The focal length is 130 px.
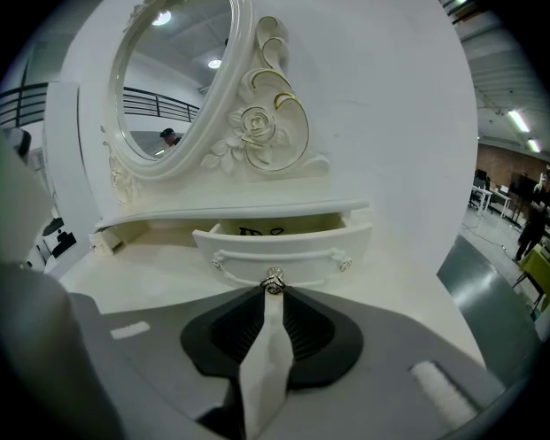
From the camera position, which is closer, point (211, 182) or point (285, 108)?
point (285, 108)

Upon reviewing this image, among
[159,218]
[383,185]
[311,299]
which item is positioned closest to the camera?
[311,299]

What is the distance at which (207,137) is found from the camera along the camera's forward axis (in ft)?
0.691

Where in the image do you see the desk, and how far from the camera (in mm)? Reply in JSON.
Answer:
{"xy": [158, 282], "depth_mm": 155}

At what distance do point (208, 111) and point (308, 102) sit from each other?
17.2 centimetres

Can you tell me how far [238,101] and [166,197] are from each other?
288 millimetres

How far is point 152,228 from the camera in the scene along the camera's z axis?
330mm

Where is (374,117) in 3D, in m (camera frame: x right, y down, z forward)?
(0.171, -0.177, 0.164)

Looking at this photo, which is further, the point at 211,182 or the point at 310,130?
the point at 211,182

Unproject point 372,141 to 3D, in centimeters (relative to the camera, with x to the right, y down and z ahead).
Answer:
(17.1, -13.8, 18.4)

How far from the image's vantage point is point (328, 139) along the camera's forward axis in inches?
7.67

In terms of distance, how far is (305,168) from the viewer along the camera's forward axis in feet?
0.725

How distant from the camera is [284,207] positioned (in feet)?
0.395

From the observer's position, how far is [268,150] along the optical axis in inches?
8.29

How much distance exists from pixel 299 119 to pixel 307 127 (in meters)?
0.019

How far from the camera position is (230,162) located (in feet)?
0.777

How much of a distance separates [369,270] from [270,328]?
137 millimetres

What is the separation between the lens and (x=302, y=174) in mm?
229
